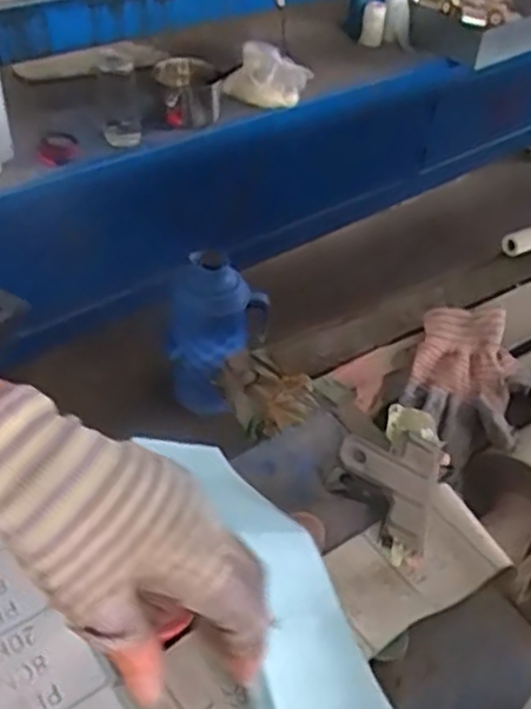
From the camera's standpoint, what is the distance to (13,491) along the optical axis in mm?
308

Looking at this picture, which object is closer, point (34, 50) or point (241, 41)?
point (34, 50)

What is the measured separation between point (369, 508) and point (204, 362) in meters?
1.201

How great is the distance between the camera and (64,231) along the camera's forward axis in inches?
65.87

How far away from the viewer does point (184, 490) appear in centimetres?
33.0

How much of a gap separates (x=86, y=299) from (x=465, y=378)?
3.833 ft

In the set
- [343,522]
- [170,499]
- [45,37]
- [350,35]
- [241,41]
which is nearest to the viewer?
[170,499]

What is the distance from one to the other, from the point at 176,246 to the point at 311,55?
81.4 centimetres

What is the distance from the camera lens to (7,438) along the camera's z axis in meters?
0.313

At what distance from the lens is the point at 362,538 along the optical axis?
19.23 inches

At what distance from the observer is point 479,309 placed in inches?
29.95

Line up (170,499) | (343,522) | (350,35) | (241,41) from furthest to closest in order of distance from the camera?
(350,35)
(241,41)
(343,522)
(170,499)

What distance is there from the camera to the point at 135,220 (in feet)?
5.419

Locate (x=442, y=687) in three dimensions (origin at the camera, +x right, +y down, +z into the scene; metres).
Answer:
(0.097, 0.183, 0.414)

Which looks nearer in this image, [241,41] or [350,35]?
[241,41]

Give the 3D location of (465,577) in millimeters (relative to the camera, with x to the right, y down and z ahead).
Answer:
(124, 138, 467)

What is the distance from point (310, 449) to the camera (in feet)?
1.761

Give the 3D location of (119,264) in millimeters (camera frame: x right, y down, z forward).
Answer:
(-312, -193, 1680)

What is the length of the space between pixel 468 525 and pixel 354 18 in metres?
1.864

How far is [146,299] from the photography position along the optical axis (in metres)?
1.685

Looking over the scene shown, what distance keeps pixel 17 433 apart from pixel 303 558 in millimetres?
204

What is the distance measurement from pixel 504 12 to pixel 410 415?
1.867 metres

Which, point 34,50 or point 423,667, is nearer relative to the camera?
point 423,667
